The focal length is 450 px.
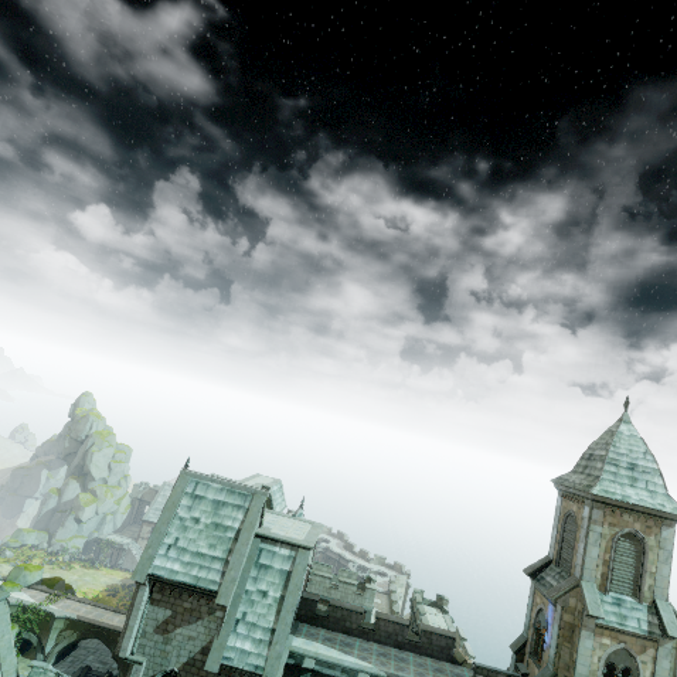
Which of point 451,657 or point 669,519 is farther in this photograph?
point 451,657

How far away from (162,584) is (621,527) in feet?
86.1

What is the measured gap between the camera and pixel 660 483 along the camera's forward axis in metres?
26.0

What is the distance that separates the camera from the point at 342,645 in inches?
1133

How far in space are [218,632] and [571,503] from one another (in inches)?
880

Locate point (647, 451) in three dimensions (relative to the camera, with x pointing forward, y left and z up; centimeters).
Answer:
(2691, -1929, -720)

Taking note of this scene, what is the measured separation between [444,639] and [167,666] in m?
17.3

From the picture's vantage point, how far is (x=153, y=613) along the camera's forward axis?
2520cm

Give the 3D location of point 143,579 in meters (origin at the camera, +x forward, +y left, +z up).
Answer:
(24.90, 10.40, -13.22)

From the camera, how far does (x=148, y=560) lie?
25478 millimetres

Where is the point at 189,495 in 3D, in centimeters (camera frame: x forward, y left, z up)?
(2774, 889, -965)

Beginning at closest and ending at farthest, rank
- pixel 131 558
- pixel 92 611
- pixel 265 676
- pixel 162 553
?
pixel 265 676, pixel 162 553, pixel 92 611, pixel 131 558

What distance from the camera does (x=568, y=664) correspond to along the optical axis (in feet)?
78.1

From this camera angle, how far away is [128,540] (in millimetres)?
80790

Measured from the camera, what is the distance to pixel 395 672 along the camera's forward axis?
26912 mm

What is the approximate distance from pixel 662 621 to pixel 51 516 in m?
91.5

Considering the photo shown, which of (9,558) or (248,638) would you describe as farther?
(9,558)

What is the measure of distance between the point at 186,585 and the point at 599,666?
74.3ft

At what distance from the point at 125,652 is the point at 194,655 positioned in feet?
11.8

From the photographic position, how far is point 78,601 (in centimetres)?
5236

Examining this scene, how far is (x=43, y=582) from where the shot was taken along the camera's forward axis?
55798mm

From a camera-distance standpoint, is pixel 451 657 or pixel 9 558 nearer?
pixel 451 657

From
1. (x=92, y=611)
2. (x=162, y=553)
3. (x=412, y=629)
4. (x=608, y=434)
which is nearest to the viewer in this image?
(x=162, y=553)
